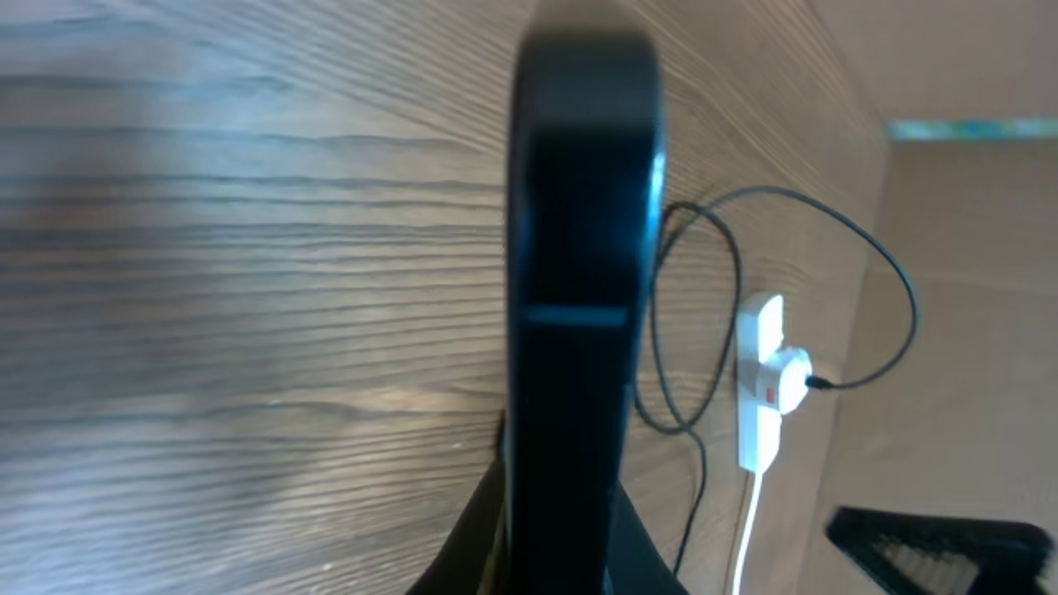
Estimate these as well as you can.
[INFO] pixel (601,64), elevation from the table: 18.4 centimetres
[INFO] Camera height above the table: 21.2 centimetres
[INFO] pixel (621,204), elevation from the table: 18.7 centimetres
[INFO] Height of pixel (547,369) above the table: 18.1 centimetres
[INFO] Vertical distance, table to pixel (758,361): 2.3 centimetres
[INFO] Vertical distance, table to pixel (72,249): 0.0 centimetres
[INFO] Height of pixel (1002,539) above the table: 21.9 centimetres
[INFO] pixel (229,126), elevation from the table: 0.0 centimetres
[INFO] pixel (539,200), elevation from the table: 18.3 centimetres
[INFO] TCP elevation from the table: 15.2 centimetres
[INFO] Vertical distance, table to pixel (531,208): 18.2 centimetres
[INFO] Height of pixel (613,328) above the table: 18.6 centimetres
